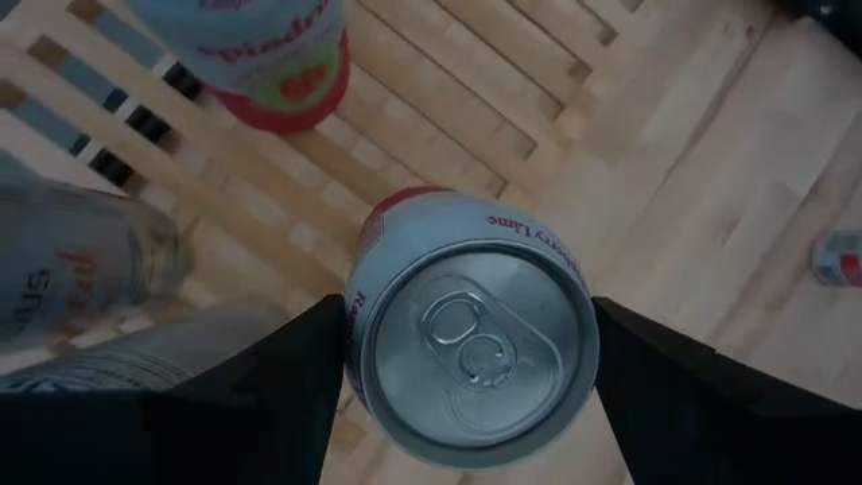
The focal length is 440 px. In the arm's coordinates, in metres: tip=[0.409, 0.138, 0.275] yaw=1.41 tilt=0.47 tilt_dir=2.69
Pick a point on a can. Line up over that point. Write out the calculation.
Can: pixel (472, 364)
Spot straight below the gripper: (474, 322)
Error right in the picture ≈ -0.004 m
Error up in the picture ≈ -0.008 m
Picture right, in the arm's axes = (cos(yaw), sin(yaw)) = (cos(1.41), sin(1.41)) = (0.160, 0.987)
Picture up, in the arm's axes = (-sin(yaw), cos(yaw)) = (-0.987, 0.160)
Move = error right × picture right + error up × picture up = -0.004 × (0.160, 0.987) + (-0.008) × (-0.987, 0.160) = (0.007, -0.005) m
New position = tip + move = (0.409, 0.138) + (0.007, -0.005) = (0.416, 0.133) m
Distance to move = √(0.007² + (-0.005)²) = 0.009 m
Lined up before the move (within 0.02 m)? 0.009 < 0.02, so yes
